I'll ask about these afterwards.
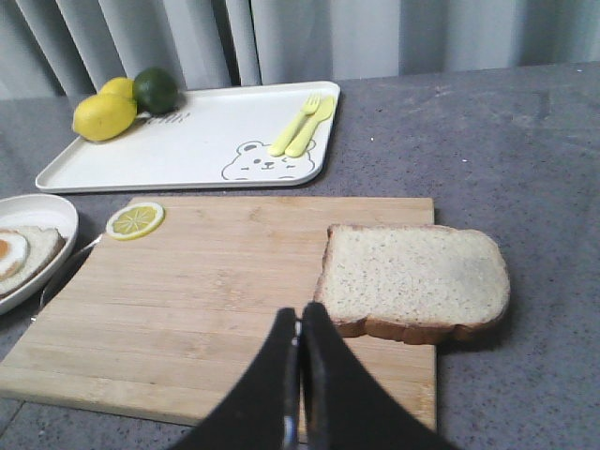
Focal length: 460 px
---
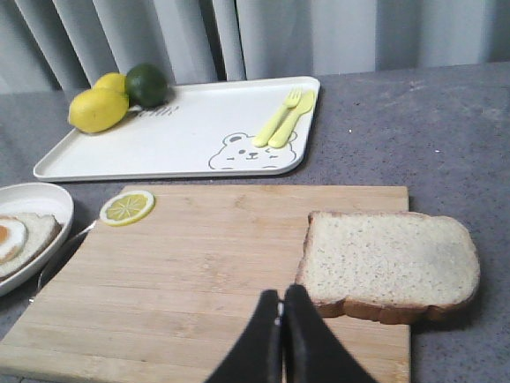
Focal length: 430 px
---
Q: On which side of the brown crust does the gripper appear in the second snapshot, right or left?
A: left
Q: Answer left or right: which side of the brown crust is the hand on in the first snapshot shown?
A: left
